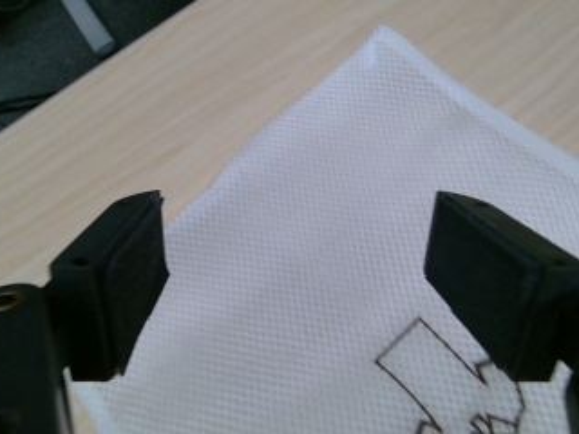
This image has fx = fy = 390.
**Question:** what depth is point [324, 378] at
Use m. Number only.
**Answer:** 0.210

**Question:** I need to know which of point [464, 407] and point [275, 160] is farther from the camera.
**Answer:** point [275, 160]

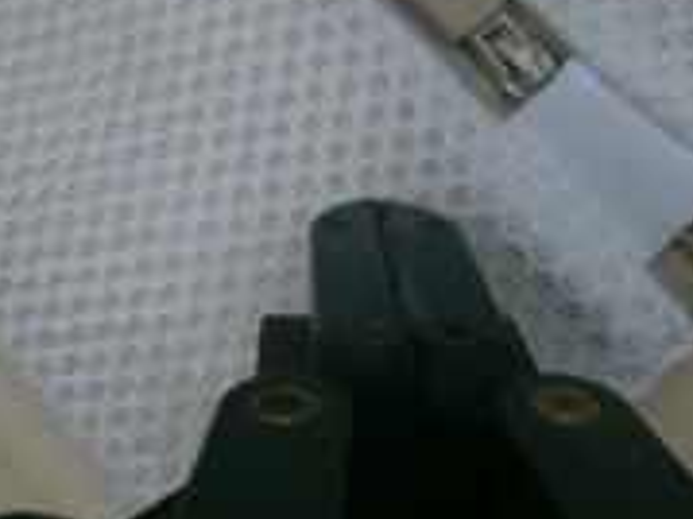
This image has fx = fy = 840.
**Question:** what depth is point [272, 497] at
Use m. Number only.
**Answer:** 0.055

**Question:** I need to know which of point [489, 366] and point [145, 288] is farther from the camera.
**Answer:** point [145, 288]

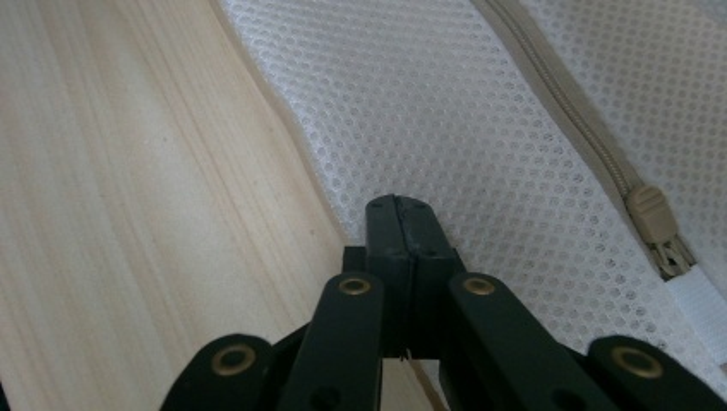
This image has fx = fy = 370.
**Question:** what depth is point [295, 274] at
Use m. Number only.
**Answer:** 0.112

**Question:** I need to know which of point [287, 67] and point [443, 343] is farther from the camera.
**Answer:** point [287, 67]

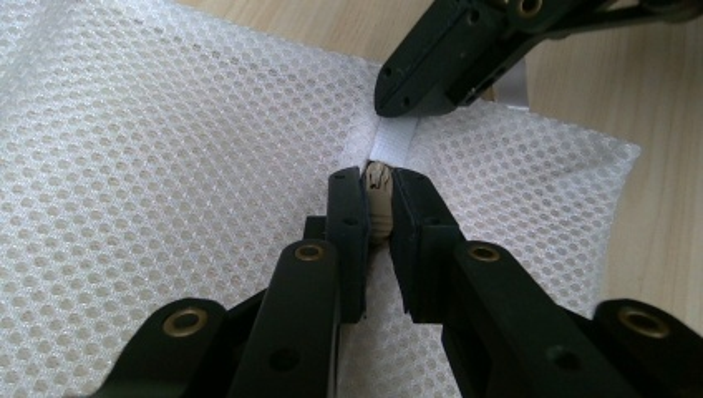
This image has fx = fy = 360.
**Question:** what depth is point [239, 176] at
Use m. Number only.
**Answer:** 0.117

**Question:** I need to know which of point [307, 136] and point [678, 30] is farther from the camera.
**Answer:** point [678, 30]

